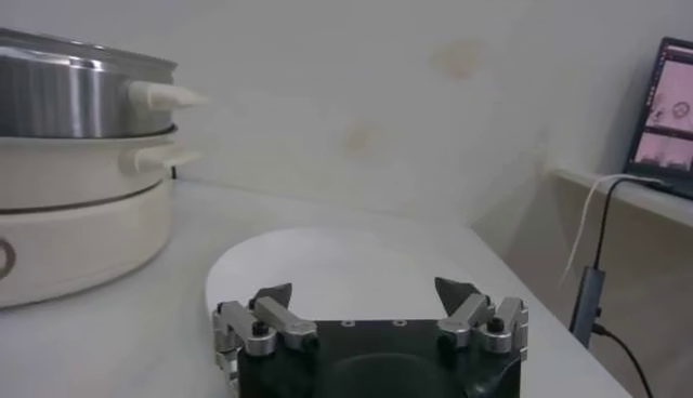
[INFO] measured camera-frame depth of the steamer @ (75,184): 0.300 metres
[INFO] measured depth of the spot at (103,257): 0.334 metres
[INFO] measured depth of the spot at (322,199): 0.746 metres
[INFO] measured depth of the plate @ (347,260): 0.479 metres
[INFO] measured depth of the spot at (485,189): 0.741 metres
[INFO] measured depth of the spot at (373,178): 0.734 metres
